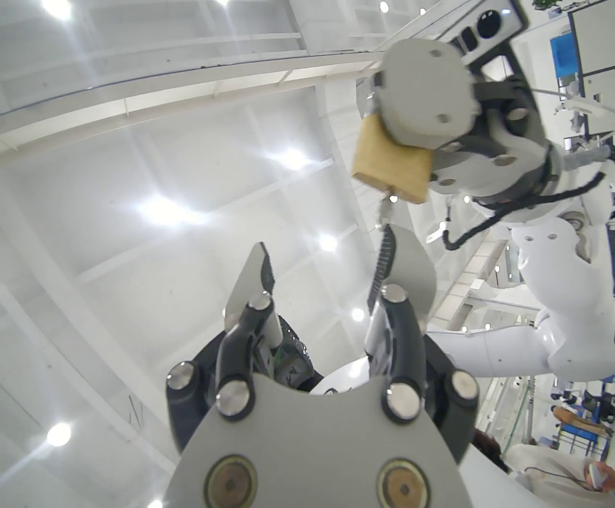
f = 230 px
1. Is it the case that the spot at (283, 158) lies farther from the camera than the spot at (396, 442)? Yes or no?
yes
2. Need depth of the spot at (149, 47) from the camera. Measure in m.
2.34
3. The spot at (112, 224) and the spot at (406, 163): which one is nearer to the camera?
spot at (406, 163)
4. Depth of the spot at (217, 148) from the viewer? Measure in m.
2.86
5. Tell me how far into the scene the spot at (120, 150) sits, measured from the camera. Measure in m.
2.38
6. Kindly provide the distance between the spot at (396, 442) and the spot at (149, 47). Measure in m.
3.62
